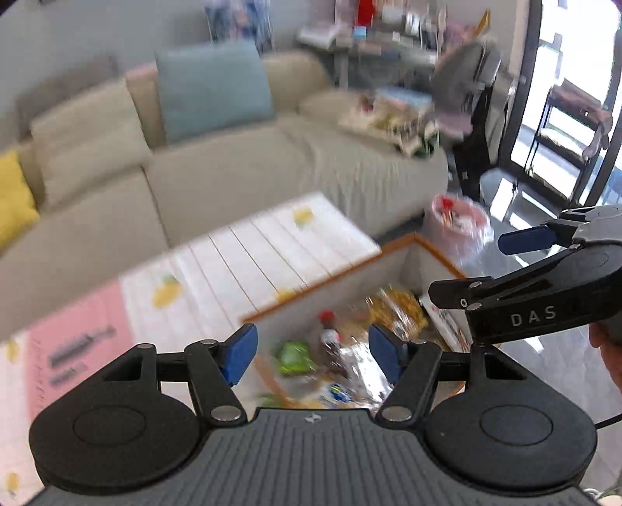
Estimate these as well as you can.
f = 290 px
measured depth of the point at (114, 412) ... 51 millimetres
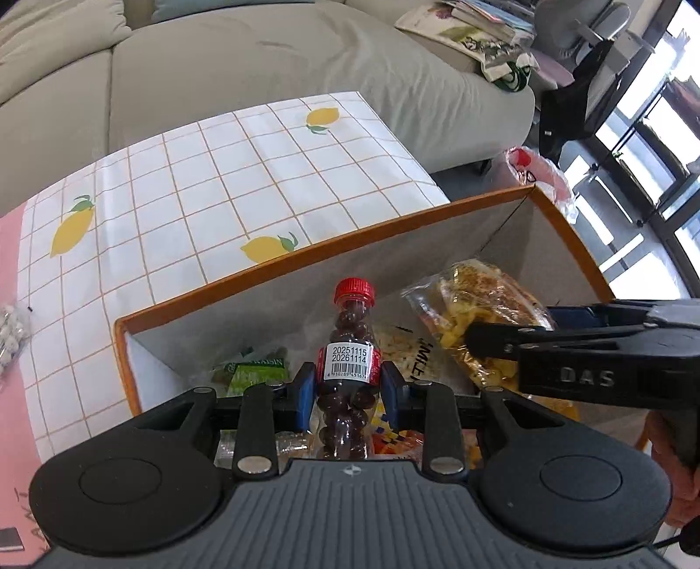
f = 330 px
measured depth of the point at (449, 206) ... 183 millimetres
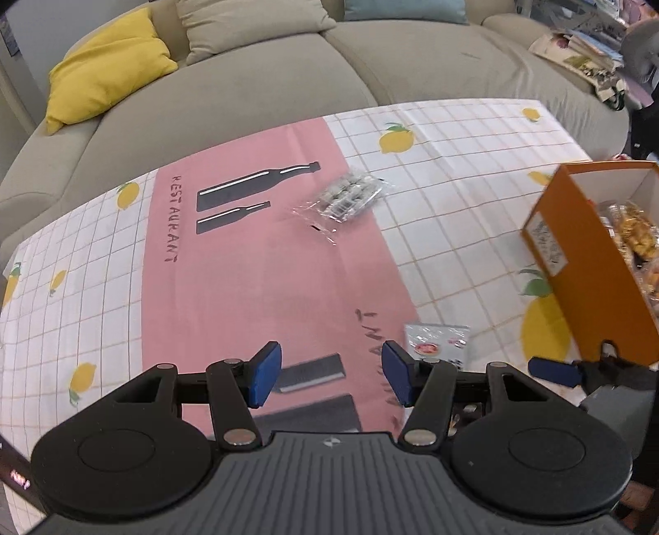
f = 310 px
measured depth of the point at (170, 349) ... 286 millimetres
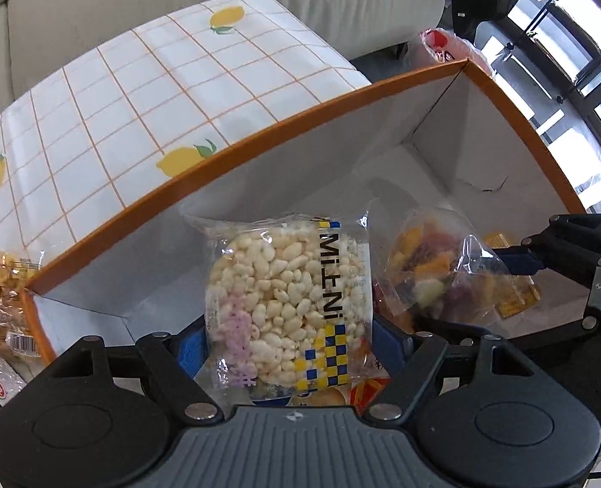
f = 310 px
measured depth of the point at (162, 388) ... 65 millimetres
